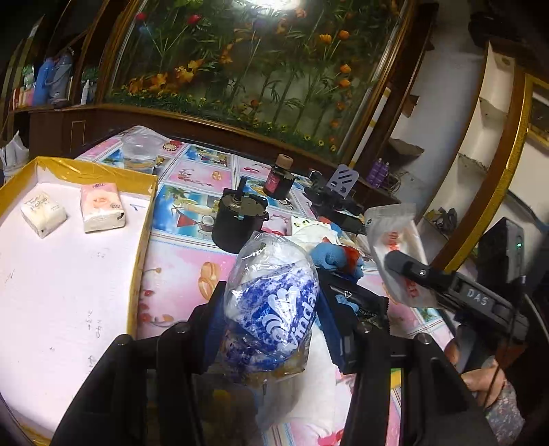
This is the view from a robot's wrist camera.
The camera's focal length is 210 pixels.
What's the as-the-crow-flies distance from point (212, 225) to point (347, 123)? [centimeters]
149.0 centimetres
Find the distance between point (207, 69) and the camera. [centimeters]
95.0 centimetres
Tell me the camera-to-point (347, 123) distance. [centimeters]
137.8 centimetres
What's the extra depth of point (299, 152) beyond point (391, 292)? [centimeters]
116.5 centimetres
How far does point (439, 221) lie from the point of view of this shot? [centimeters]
108.2 centimetres
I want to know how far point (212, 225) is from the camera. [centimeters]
29.6 centimetres
